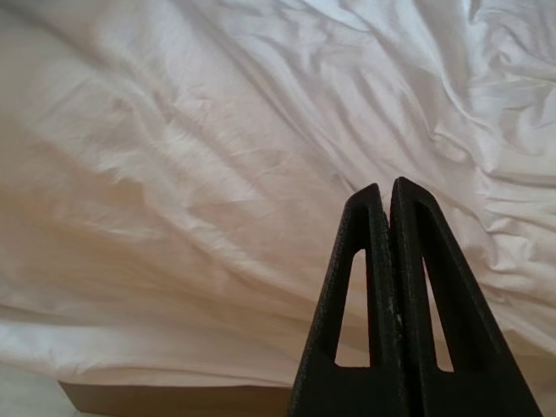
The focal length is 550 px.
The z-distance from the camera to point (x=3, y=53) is 0.473 meters.
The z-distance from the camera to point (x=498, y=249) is 0.383 meters.
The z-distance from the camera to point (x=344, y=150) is 0.407 meters.
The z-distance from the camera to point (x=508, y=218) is 0.379 meters.
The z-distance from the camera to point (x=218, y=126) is 0.416 meters.
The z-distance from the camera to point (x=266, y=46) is 0.484 meters.
